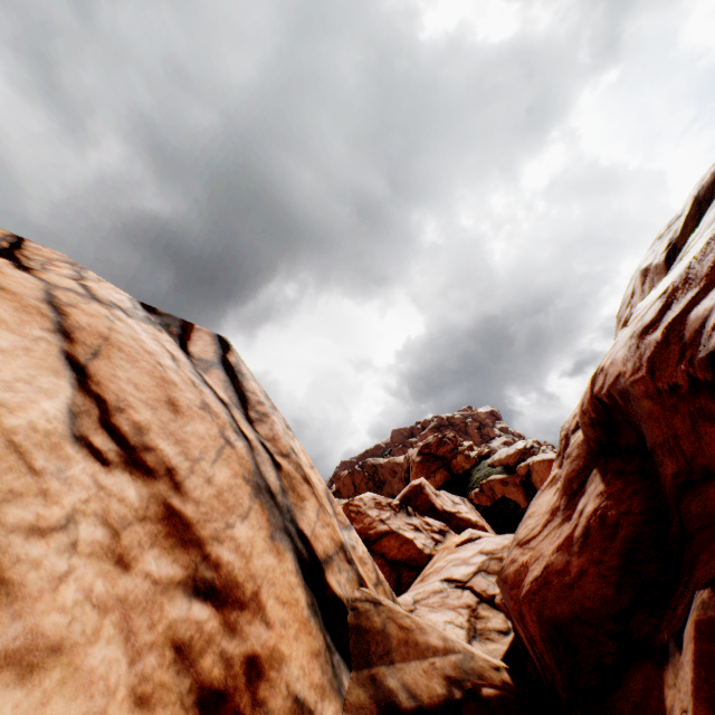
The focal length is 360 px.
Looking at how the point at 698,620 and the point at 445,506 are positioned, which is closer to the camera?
the point at 698,620

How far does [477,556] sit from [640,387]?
1160cm

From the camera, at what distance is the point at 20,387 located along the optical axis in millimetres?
4531

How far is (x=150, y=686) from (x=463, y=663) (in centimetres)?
620

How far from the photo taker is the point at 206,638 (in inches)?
202

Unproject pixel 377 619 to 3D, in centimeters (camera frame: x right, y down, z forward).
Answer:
(46, 615, 839)

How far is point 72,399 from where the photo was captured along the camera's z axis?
5.22 meters

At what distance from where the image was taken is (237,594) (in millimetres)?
6031

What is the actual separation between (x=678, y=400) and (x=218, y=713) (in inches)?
301

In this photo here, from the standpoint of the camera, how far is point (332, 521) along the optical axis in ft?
35.0

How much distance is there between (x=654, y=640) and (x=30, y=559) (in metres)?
7.94

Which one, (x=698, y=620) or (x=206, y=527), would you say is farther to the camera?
(x=206, y=527)

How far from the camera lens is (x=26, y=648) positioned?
3.19m

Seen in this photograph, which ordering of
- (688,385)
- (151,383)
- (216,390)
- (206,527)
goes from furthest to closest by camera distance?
(216,390)
(151,383)
(206,527)
(688,385)

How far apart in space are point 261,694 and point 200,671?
1236mm

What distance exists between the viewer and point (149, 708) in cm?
393

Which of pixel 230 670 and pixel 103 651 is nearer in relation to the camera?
pixel 103 651

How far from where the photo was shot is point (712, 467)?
194 inches

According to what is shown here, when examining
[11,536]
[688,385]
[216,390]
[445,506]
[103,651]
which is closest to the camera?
[11,536]

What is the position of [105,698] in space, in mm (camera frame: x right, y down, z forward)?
(-2516, 3409, 3570)

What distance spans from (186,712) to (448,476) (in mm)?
61188

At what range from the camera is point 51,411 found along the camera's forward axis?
15.6 ft

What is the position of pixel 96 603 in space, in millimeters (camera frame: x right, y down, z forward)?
(-2909, 2747, 3986)
